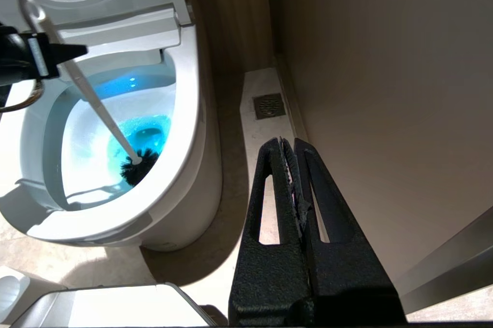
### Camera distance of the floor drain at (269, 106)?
~108.7 cm

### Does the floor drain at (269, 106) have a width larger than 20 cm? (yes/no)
No

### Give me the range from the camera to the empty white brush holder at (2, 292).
~69.6 cm

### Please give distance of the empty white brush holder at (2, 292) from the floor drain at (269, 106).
~87.5 cm

